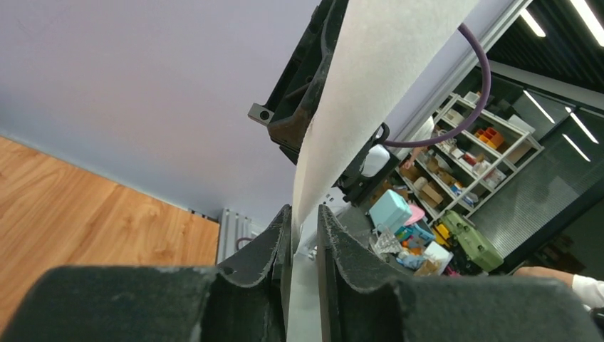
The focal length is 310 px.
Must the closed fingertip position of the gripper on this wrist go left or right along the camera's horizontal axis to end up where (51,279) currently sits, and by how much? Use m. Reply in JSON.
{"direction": "left", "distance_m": 0.026}

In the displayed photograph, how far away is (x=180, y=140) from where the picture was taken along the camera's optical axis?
76.1cm

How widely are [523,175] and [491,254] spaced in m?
1.256

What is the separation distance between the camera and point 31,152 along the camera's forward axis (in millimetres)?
634

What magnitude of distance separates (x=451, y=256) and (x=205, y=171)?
3.785 metres

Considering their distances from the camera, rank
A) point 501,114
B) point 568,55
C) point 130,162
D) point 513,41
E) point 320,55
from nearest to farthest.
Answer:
1. point 320,55
2. point 130,162
3. point 568,55
4. point 513,41
5. point 501,114

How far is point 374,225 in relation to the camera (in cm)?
389.3

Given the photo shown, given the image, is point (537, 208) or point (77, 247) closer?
point (77, 247)

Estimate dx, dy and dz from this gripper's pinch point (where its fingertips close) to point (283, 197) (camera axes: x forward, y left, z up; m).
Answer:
(0.755, 0.068, -0.050)

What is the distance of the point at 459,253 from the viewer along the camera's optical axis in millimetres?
3950

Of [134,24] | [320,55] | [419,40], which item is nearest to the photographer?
[419,40]

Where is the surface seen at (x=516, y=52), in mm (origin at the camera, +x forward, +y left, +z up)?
(4324, -2957, 1726)

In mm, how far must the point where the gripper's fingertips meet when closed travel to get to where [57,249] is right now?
567

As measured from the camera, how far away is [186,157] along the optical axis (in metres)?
0.785

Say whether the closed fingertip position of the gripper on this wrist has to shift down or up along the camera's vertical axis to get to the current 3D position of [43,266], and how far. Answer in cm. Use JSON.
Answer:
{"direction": "down", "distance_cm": 12.9}

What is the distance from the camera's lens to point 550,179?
12.711 ft

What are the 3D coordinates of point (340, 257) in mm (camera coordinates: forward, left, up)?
(84, -9, -23)

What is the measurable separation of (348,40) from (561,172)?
4863 millimetres

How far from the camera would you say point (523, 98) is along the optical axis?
14.409 feet

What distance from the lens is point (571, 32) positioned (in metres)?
3.277

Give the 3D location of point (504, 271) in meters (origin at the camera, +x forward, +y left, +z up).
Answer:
(3.813, -2.462, -1.223)

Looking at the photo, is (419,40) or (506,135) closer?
(419,40)

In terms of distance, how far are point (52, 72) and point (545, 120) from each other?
5078 millimetres

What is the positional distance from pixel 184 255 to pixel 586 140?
4.842 m

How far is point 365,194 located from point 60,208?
57.6 cm

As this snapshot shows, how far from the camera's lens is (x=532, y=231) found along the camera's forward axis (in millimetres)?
3777

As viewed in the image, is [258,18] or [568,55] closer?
[258,18]
